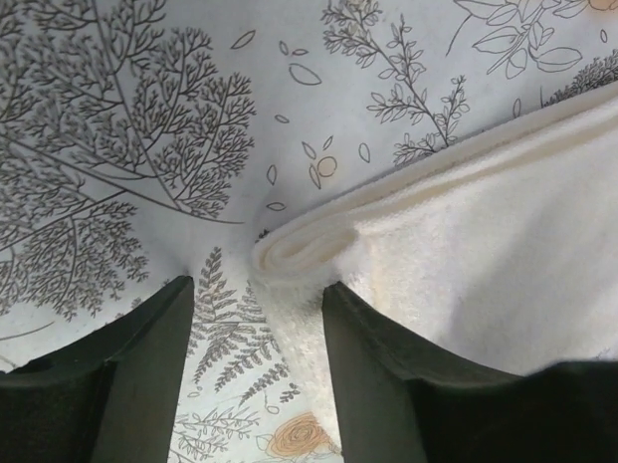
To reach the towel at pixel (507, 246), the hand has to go right.
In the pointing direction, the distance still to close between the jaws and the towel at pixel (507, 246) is 3 cm.
